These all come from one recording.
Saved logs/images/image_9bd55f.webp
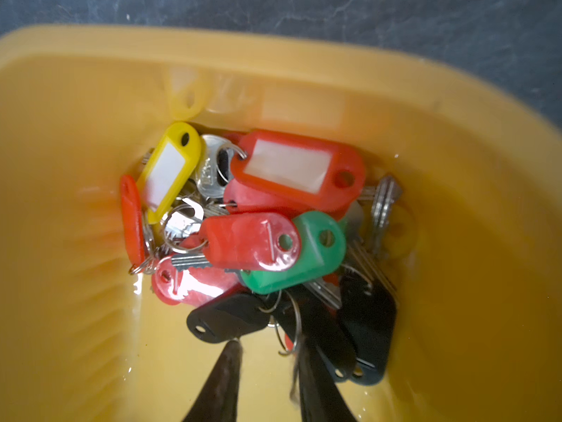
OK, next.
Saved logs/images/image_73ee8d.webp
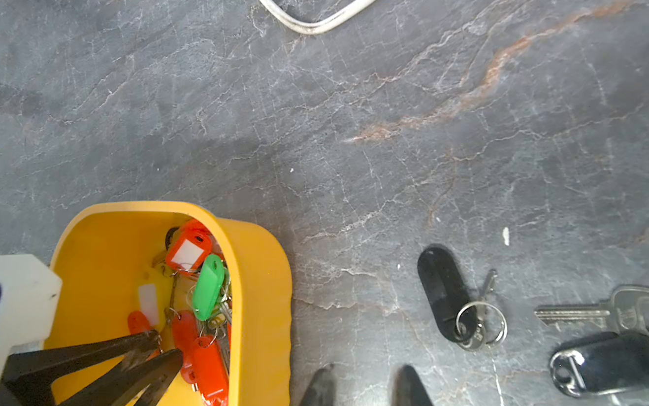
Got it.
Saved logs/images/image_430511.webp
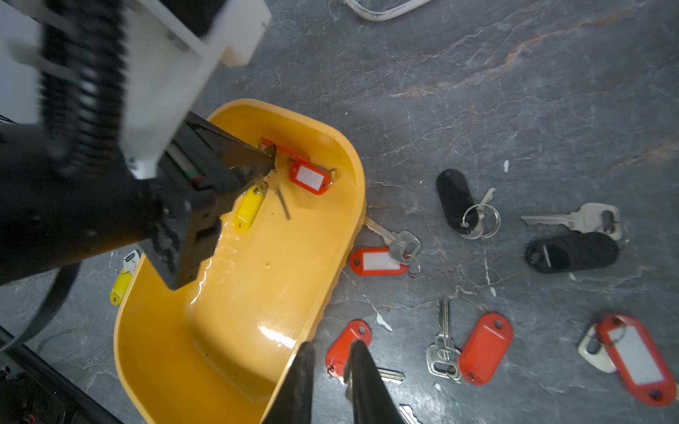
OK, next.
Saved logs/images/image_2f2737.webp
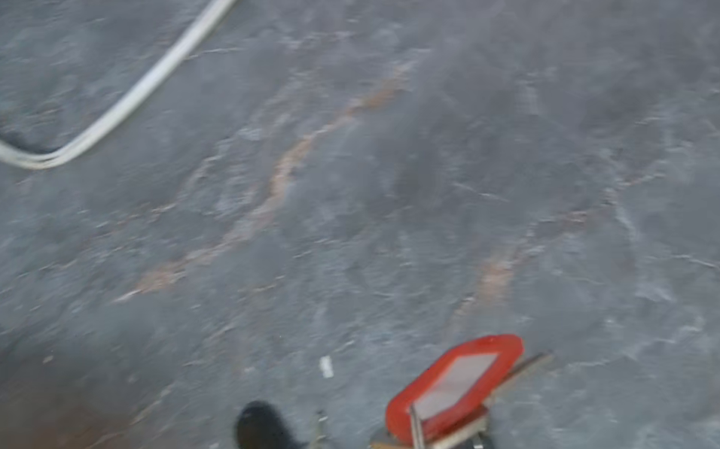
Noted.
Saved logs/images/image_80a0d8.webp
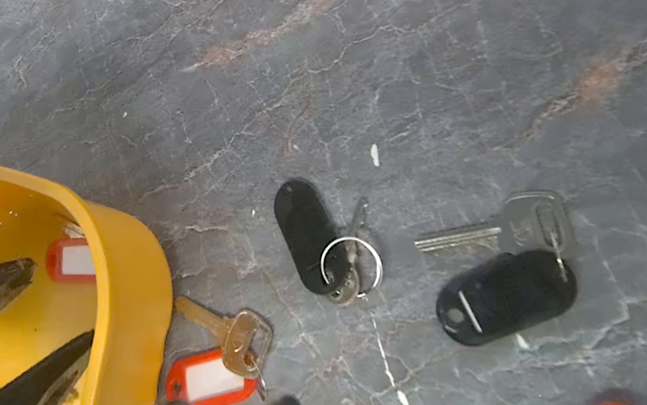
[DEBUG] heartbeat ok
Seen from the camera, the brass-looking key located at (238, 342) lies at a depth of 248 millimetres.
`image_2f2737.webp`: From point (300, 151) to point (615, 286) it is 159 millimetres.
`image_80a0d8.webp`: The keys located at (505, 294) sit 215 millimetres from the camera.
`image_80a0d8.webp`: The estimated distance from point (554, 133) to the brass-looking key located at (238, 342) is 155 millimetres.
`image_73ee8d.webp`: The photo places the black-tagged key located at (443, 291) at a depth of 180 millimetres.
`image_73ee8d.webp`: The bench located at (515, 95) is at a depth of 170 millimetres.
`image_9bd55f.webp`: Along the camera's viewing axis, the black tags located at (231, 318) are 104 millimetres out.
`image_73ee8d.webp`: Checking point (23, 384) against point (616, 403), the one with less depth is point (616, 403).
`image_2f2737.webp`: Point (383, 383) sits 231 millimetres from the camera.
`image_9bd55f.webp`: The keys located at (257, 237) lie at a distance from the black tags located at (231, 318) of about 40 millimetres.
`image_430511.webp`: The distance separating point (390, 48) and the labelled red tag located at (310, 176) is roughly 141 millimetres.
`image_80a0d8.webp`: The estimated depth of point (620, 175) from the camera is 209 millimetres.
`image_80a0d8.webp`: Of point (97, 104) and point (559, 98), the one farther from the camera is point (97, 104).
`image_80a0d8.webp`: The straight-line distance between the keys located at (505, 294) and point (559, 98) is 72 millimetres.
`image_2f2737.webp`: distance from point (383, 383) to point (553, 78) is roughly 154 millimetres
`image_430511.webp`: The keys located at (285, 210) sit 240 millimetres from the camera.
